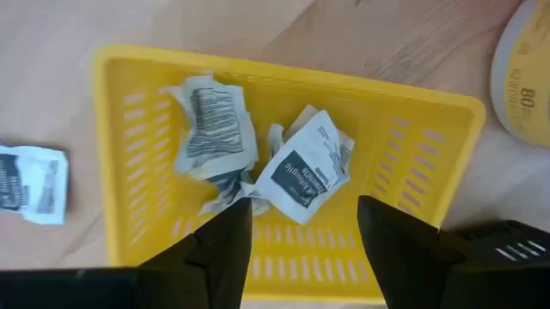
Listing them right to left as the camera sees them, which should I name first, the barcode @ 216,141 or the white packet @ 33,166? the barcode
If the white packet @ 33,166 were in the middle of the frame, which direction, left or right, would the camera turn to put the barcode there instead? right
